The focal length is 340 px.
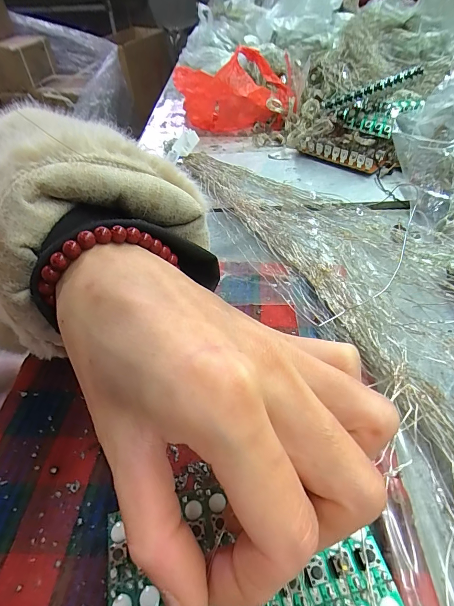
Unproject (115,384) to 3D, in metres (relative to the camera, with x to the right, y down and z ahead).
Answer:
(-0.030, 0.022, 0.091)

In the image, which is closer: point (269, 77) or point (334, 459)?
point (334, 459)

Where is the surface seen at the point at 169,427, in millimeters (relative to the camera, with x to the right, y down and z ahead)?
(-14, 31, 83)

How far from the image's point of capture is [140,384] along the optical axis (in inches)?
3.35

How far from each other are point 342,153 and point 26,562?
0.39 metres

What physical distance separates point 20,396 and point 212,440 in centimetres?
15.4

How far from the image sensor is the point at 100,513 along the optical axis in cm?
14.5

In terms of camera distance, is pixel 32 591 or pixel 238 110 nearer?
pixel 32 591

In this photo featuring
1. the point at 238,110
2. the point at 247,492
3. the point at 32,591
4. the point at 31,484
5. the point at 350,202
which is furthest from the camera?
the point at 238,110

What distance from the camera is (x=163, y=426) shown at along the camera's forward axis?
8.5 centimetres

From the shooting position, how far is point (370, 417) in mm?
97

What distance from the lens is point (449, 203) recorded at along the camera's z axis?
0.26 metres

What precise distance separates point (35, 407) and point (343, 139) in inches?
13.87

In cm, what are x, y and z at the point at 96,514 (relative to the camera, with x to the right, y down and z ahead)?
(-5.6, 9.1, 14.4)

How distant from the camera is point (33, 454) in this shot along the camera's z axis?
6.38 inches

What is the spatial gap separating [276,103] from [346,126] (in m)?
0.12

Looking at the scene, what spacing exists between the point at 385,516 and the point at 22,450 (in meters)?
0.17

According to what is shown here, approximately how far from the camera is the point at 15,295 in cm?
13.3

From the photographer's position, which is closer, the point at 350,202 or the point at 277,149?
the point at 350,202

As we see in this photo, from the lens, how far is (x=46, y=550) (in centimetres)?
13.6

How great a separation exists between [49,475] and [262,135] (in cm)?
40.9

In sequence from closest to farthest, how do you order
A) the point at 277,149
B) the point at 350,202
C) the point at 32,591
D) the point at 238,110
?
the point at 32,591, the point at 350,202, the point at 277,149, the point at 238,110

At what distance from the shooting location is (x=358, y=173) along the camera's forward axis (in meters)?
0.34
